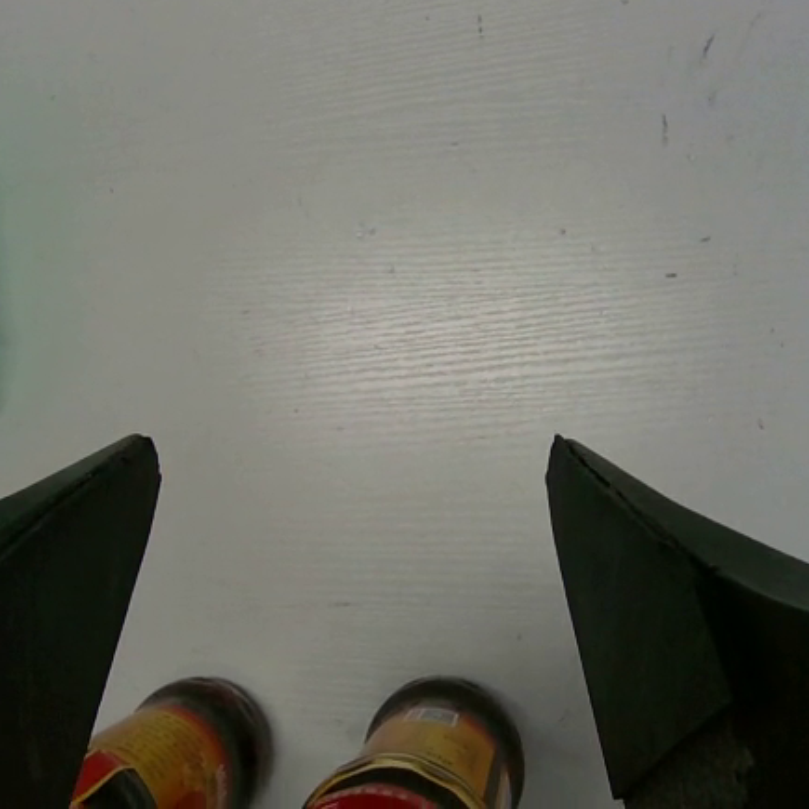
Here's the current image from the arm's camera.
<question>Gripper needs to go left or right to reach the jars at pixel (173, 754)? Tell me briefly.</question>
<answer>Measured against the claw, the jars at pixel (173, 754) lies left.</answer>
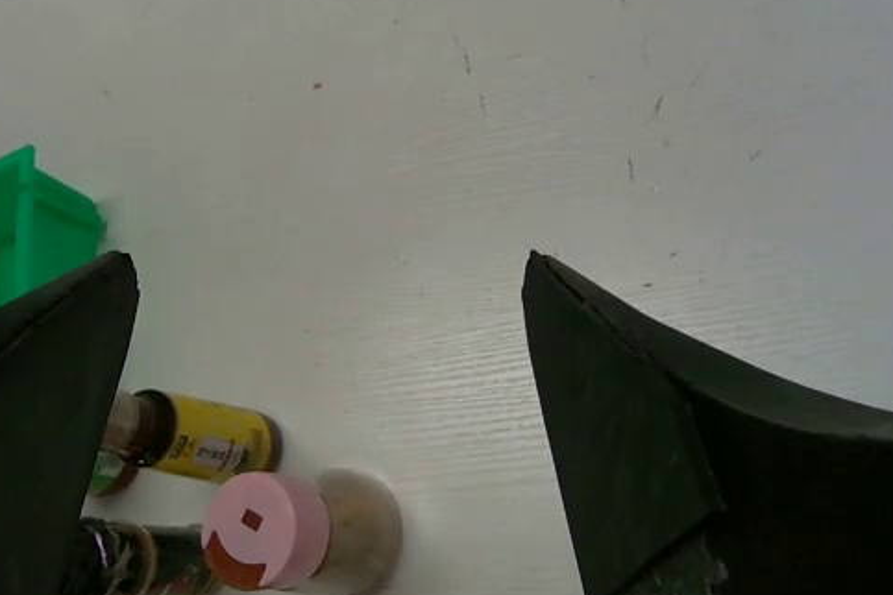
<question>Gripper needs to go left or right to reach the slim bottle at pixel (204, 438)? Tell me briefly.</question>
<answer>Measured against the claw, the slim bottle at pixel (204, 438) lies left.</answer>
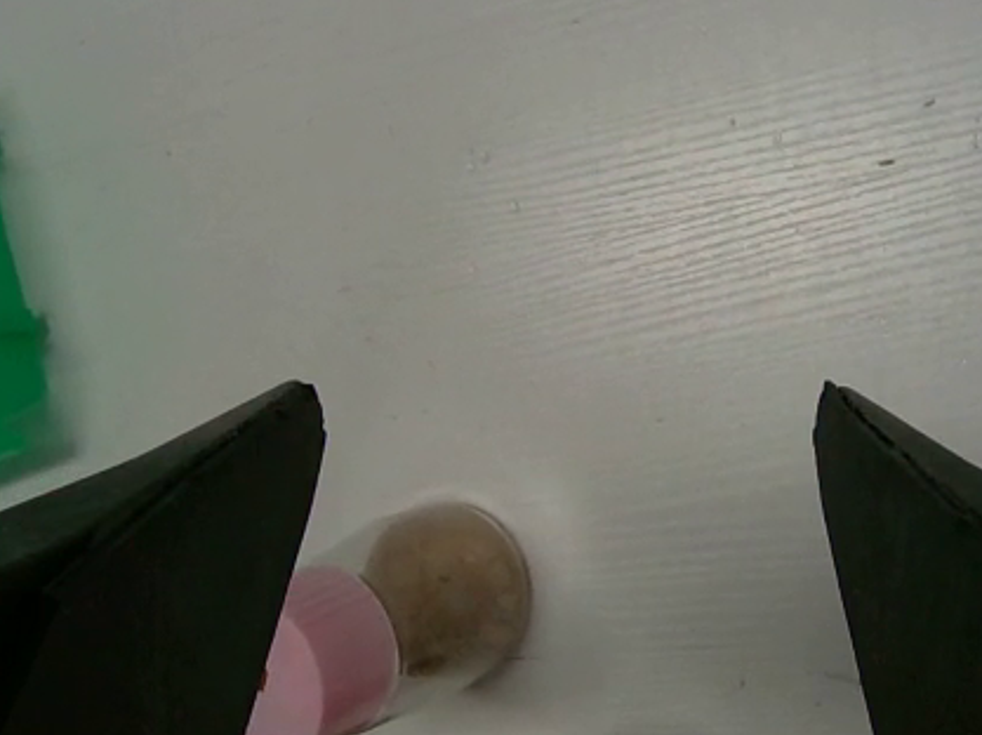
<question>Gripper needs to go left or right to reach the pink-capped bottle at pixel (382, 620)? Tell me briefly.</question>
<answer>Measured against the claw, the pink-capped bottle at pixel (382, 620) lies left.</answer>
